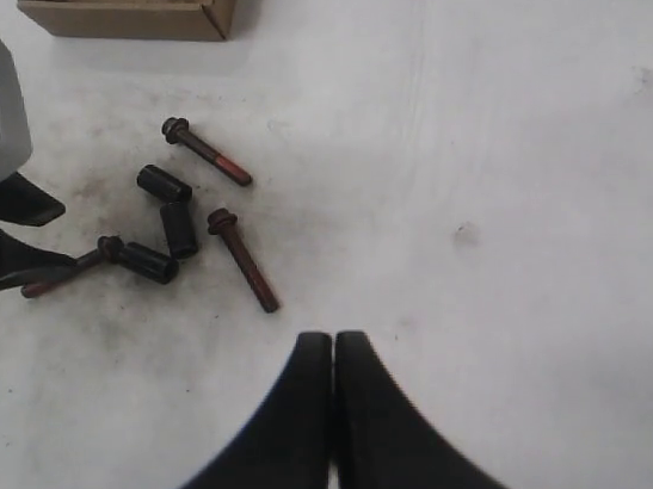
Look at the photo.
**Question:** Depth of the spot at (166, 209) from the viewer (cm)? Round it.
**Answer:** 39

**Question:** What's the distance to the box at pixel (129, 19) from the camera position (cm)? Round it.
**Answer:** 42

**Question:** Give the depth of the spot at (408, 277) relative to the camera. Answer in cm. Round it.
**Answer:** 36

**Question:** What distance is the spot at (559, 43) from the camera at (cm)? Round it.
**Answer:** 38

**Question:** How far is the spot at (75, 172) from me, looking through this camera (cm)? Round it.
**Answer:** 43

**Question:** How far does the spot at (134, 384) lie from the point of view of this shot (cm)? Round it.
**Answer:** 37

